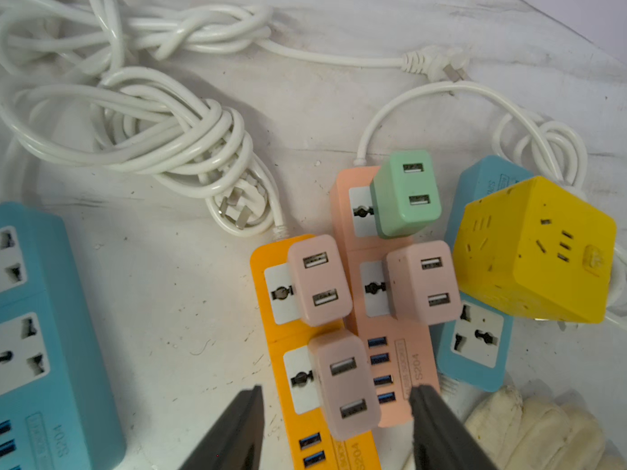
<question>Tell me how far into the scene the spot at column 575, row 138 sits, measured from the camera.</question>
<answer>24.7cm</answer>
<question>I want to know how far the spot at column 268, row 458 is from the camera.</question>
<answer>20.3cm</answer>
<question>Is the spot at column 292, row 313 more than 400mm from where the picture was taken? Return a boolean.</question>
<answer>false</answer>
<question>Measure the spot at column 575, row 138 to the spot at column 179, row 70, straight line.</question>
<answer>34.0cm</answer>
